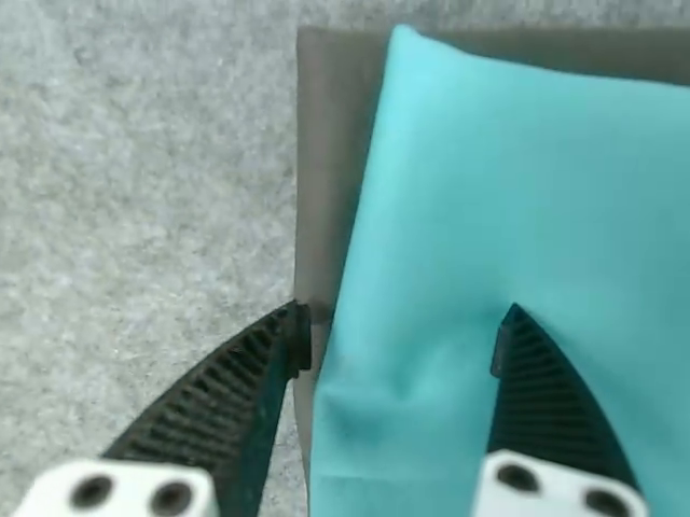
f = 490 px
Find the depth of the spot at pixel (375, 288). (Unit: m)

0.120 m.

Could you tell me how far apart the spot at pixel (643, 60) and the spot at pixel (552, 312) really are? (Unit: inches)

2.5 in.

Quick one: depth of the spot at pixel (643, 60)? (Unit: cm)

11.3 cm.

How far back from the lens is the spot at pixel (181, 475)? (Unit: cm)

7.5 cm.

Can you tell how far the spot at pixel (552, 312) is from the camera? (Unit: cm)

12.5 cm.

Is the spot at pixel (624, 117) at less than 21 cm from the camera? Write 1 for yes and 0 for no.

1

